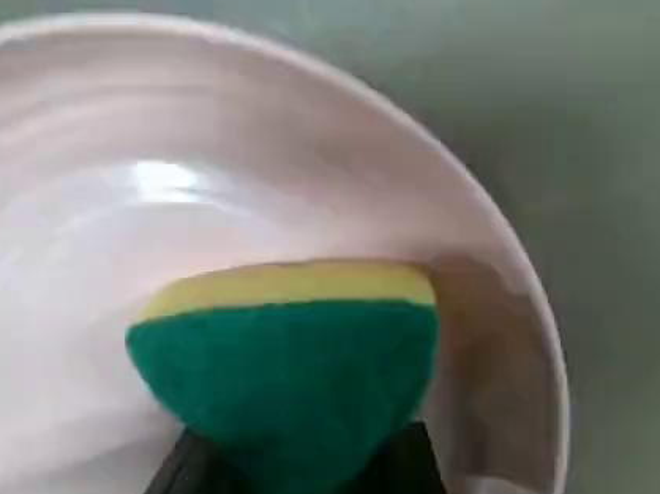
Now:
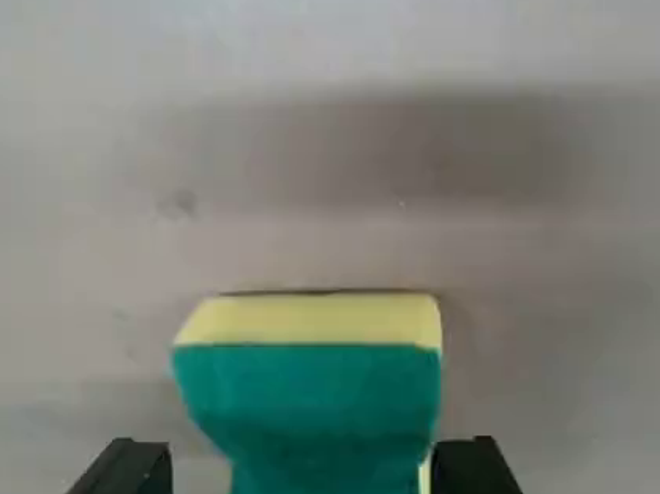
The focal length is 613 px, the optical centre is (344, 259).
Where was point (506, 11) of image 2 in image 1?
out of view
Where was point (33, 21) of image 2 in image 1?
out of view
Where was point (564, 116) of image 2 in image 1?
out of view
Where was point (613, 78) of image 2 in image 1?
out of view
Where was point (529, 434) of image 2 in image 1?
out of view
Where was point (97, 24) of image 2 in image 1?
out of view
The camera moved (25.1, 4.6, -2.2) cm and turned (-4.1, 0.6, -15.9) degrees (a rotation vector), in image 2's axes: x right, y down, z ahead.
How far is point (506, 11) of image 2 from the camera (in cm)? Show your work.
Match in image 1: out of view, so can't triangulate
Estimated depth ≈ 14.9 cm
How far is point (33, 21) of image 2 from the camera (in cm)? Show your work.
Match in image 1: out of view, so can't triangulate
Estimated depth ≈ 16.0 cm
